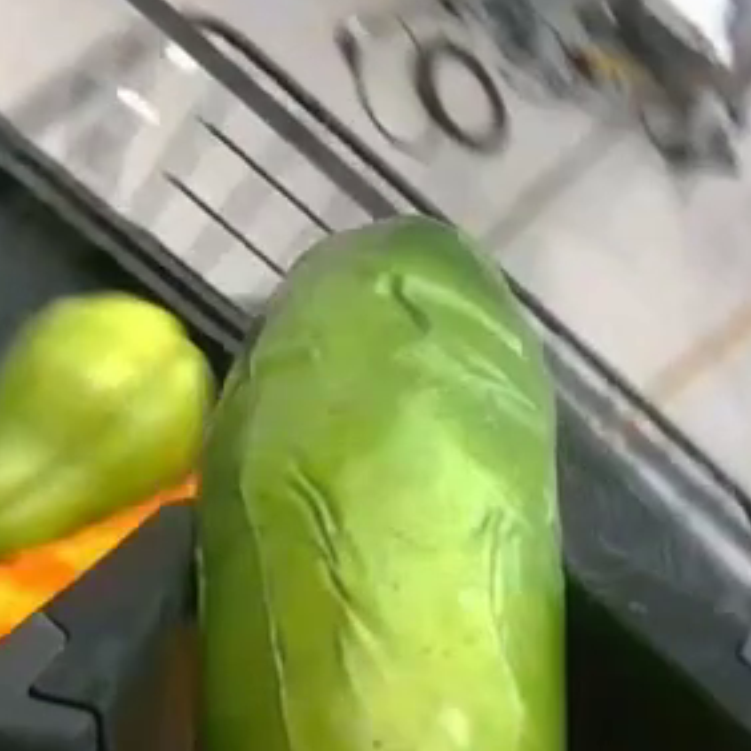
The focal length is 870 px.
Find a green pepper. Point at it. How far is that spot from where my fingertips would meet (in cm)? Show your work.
Where the fingertips would meet: pixel (378, 540), depth ≈ 10.9 cm
Green pepper: pixel (70, 446), depth ≈ 27.7 cm
Ahead = object depth − fingertip depth = 27.7 − 10.9 = 16.8 cm
Right of the fingertips ≈ -8.2 cm
Down from the fingertips ≈ -0.1 cm
Straight-line distance = √(ahead² + right² + down²) = √(16.8² + (-8.2)² + (-0.1)²) = 18.7 cm
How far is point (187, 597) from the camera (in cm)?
8.4
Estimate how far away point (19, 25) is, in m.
1.487
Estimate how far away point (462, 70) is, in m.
2.128
